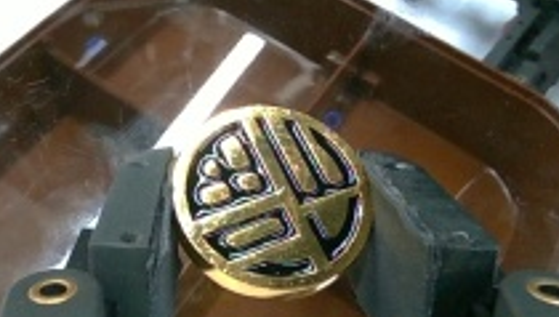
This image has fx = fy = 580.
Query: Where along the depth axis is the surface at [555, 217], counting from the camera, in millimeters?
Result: It's 289 millimeters away.
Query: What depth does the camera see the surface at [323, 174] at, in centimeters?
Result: 10 centimeters, roughly.
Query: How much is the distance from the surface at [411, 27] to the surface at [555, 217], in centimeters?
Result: Approximately 12 centimeters.
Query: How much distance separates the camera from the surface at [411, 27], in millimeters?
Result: About 315 millimeters.
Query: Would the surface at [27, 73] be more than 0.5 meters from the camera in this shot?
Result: No.
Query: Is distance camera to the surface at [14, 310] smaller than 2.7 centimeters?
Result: No.
